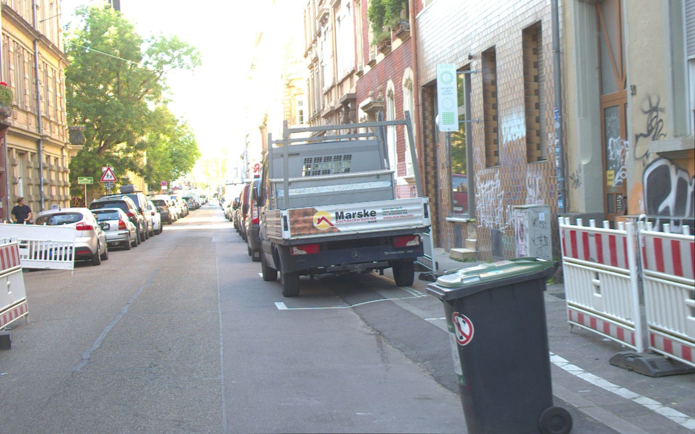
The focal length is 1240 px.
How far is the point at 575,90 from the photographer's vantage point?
16.5 m

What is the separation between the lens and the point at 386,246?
690 inches

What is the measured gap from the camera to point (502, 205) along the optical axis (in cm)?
2135

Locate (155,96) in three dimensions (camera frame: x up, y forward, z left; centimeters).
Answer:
(682, 7324, 1117)

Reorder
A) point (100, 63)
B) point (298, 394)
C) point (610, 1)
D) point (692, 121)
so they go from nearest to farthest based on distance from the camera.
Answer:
point (298, 394), point (692, 121), point (610, 1), point (100, 63)

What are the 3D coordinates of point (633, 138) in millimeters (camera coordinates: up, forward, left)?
(897, 15136, -3515)

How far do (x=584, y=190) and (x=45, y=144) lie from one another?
3749 cm

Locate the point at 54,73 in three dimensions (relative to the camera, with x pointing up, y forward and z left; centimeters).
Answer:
(604, 5420, 1270)

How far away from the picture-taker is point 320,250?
17303 millimetres

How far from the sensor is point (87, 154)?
2825 inches

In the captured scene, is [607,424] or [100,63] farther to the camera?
[100,63]

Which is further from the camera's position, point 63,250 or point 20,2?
point 20,2

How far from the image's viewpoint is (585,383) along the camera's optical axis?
9020 mm

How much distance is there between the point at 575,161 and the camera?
54.4 feet

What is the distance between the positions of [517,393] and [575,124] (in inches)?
388

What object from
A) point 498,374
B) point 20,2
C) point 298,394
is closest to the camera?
point 498,374

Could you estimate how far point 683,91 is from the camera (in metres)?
12.6

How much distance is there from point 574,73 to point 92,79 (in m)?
58.7

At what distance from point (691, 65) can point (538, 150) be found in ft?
20.1

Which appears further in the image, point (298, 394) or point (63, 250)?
point (63, 250)

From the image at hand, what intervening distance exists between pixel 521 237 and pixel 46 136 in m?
34.2

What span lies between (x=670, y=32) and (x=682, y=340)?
16.4 feet

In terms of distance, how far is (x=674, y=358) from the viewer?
9.11m
